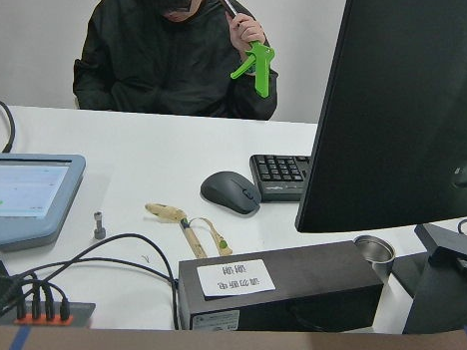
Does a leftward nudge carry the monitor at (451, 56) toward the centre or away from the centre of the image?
toward the centre
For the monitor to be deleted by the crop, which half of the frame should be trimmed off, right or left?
right
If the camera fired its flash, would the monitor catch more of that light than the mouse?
yes
